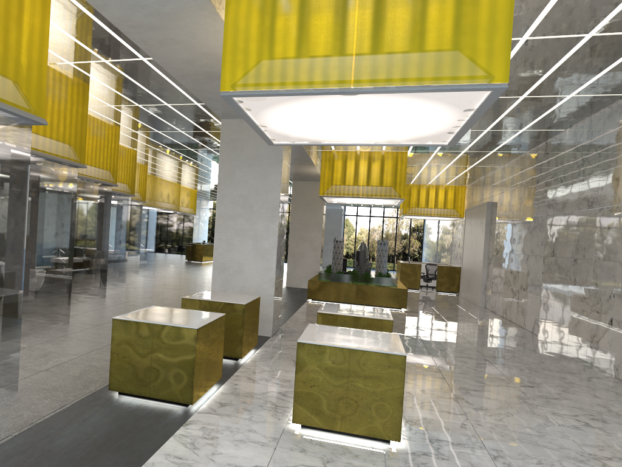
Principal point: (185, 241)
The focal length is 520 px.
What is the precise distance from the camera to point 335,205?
4189 centimetres

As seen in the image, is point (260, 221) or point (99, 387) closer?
point (99, 387)

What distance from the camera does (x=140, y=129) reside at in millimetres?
17988

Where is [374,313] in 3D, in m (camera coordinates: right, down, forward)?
(3.51, 1.34, 9.63)

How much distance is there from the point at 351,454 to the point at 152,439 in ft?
7.55

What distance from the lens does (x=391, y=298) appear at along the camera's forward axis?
1951 centimetres

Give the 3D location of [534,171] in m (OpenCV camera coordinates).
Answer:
(11.36, -2.26, 16.82)

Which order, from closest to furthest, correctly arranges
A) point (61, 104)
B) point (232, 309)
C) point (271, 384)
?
point (271, 384) < point (232, 309) < point (61, 104)

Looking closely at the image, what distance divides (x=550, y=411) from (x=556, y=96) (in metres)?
7.07

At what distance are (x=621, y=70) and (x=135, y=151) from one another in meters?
16.8

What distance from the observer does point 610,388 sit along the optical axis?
9.81 metres

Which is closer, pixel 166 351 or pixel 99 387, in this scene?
pixel 166 351

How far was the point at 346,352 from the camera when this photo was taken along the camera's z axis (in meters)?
6.39

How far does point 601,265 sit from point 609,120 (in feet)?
10.8

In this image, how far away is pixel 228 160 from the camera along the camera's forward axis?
13.1 m

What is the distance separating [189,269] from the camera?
113 ft

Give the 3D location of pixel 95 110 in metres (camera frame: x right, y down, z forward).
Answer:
(-2.69, -3.92, 15.59)

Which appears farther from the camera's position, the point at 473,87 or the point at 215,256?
the point at 215,256

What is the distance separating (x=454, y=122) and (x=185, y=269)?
27.6 metres

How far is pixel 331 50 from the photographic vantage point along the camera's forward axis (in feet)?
19.3

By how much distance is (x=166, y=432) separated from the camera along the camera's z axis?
6310 millimetres

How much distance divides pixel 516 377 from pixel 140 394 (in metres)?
7.73

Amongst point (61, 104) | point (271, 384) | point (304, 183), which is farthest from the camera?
point (304, 183)
